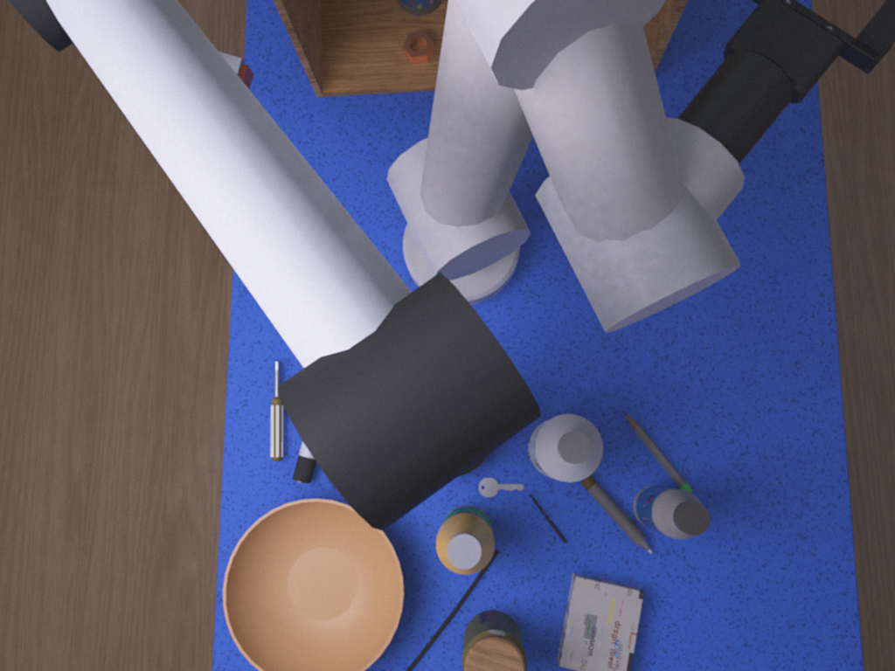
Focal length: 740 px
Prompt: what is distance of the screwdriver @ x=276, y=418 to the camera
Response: 0.838m

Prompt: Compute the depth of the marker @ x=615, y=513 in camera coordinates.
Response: 0.807m

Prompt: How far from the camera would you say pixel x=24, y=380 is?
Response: 1.516m

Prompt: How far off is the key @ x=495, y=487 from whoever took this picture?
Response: 0.827m

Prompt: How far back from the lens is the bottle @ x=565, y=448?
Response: 0.687m

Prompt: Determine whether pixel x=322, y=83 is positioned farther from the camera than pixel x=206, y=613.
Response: no

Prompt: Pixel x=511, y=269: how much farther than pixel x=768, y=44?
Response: 0.318m

